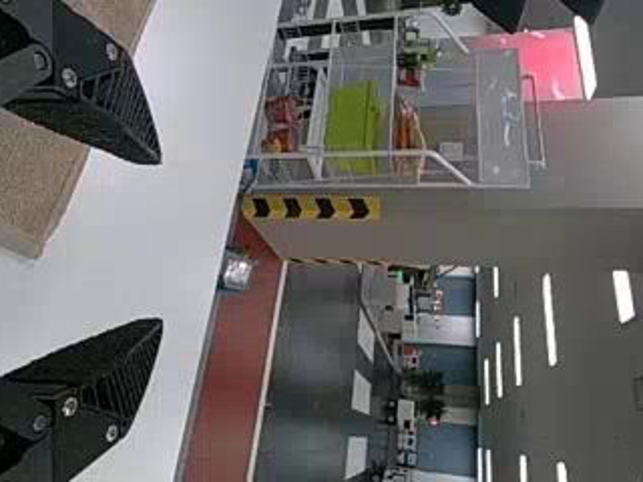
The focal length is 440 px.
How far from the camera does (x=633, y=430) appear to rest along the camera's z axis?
3.52m

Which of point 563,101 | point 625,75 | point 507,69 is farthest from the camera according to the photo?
point 625,75

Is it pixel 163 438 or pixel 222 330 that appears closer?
pixel 163 438

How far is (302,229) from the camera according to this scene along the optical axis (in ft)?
8.82

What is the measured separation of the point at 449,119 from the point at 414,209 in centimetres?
60.4

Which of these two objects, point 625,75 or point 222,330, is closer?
point 222,330

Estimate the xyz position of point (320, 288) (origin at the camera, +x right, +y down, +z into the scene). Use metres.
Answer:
(-0.012, 0.483, 4.482)

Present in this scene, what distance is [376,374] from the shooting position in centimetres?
891.8

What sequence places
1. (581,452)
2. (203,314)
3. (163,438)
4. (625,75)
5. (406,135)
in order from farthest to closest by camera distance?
(581,452), (625,75), (406,135), (203,314), (163,438)

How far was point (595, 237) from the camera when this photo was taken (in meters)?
2.32

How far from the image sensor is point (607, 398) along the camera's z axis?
4083 millimetres

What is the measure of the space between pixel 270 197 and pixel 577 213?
1595mm

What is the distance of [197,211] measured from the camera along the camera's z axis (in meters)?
0.54

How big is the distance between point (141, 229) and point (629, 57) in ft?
15.45

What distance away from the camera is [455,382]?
479.46 inches

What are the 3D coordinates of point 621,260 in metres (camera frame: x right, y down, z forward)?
(1.736, 0.110, 2.500)

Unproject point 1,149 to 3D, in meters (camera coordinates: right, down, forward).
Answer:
(-0.218, -0.062, 0.293)

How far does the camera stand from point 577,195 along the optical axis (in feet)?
6.91

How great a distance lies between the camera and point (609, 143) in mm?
2180

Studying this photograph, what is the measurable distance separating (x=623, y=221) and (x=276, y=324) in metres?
2.29

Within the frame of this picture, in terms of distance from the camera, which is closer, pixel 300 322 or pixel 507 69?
pixel 507 69

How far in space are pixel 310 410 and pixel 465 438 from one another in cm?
916.6

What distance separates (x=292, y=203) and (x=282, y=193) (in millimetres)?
80
